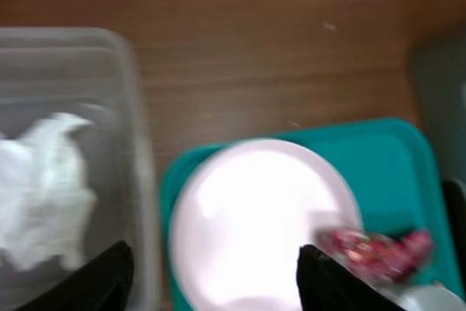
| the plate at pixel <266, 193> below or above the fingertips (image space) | above |
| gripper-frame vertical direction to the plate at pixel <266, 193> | down |
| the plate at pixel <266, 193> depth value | 28.2 centimeters |
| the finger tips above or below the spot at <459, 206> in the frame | below |
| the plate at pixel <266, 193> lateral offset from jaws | right by 5.0 centimeters |
